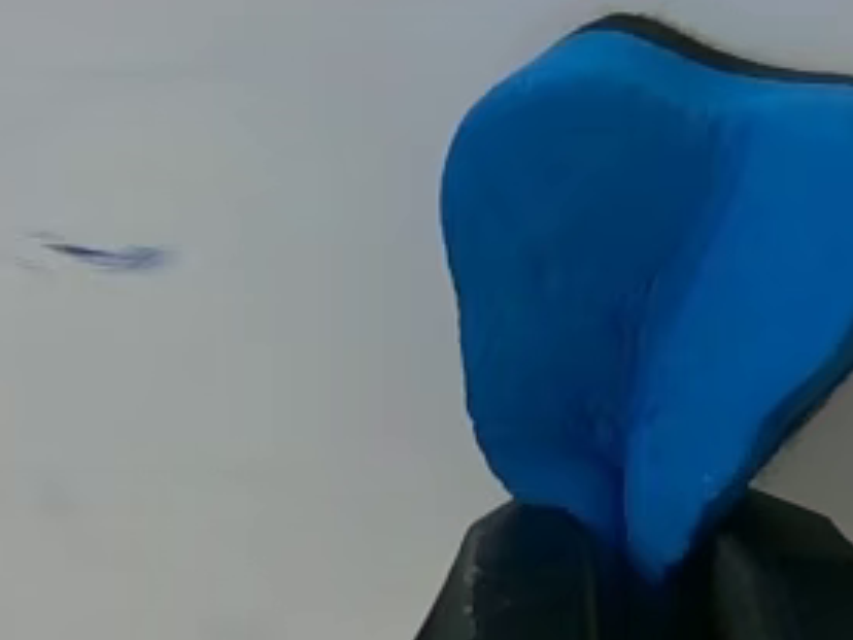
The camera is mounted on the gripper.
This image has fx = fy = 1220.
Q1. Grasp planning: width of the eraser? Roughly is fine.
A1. 4 centimeters

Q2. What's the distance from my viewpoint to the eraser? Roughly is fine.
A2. 9 centimeters

